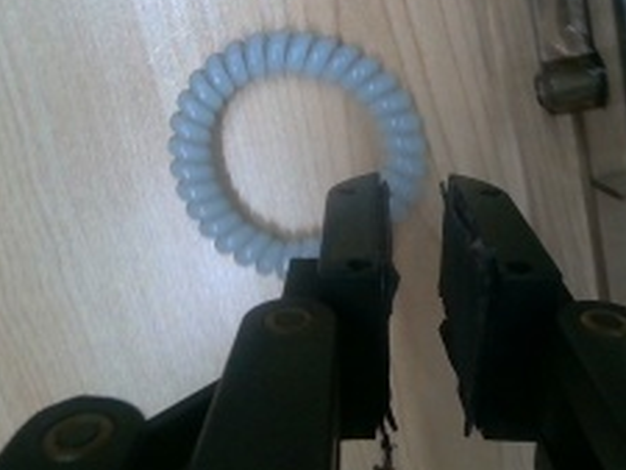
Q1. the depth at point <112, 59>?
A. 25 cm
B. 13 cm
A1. B.

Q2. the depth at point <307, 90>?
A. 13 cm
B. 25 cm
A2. A.

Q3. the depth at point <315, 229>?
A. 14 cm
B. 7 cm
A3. A.

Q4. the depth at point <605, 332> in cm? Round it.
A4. 7 cm.

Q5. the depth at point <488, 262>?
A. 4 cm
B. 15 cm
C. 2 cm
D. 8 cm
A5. D.

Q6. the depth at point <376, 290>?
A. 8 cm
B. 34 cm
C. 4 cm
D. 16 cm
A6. A.

